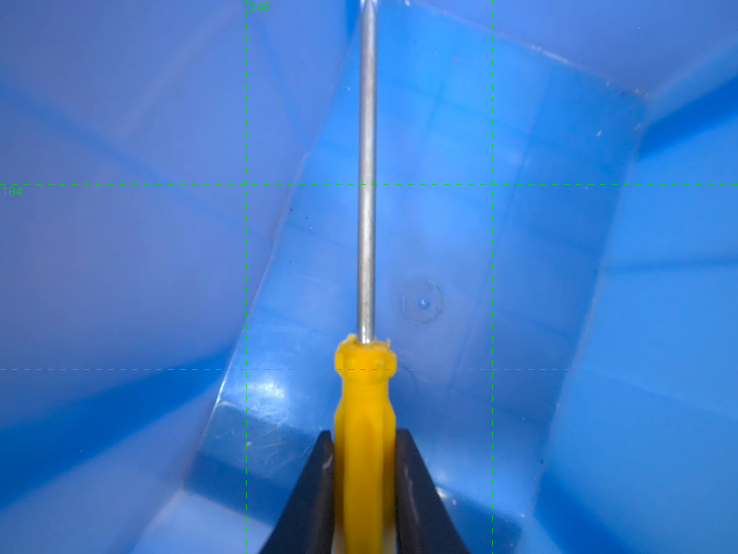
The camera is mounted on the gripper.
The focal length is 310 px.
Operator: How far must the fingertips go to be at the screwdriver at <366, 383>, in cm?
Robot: 2.3 cm
